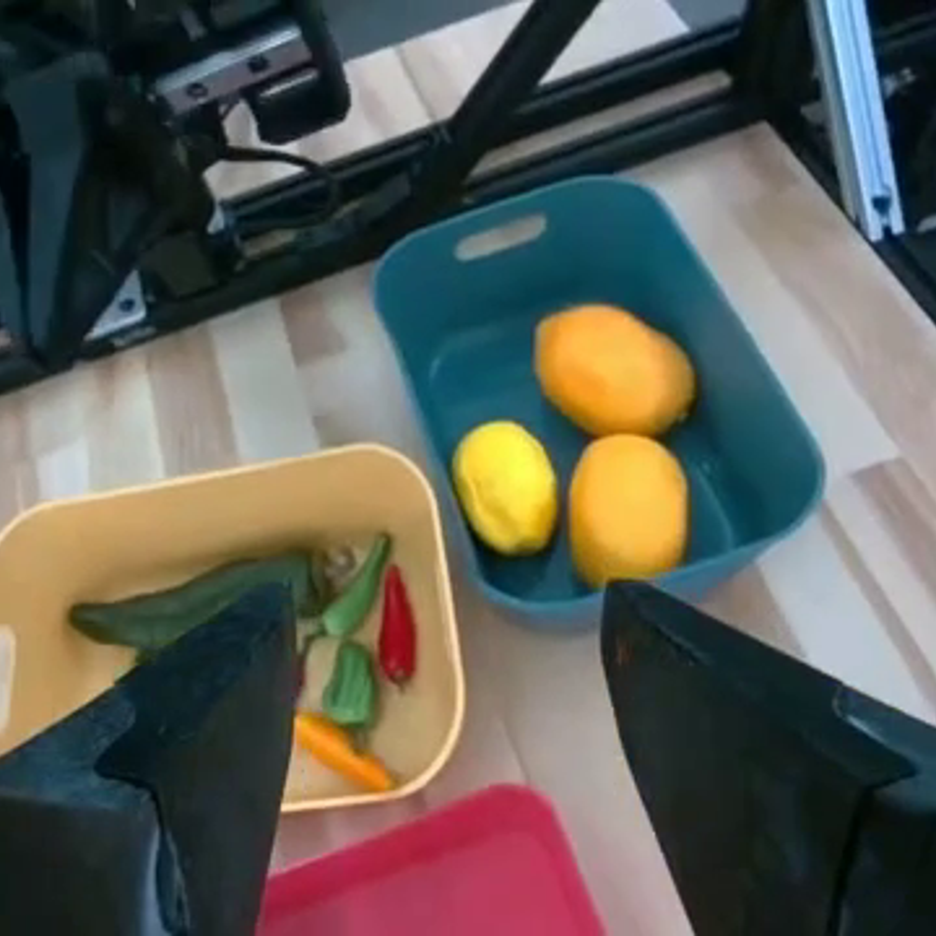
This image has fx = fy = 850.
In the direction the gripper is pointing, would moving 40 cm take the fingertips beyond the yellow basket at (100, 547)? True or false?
true
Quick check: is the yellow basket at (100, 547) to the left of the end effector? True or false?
true
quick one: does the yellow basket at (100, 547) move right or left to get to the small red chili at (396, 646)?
right
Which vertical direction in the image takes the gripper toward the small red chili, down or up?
down
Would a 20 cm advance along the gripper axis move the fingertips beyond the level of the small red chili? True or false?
false
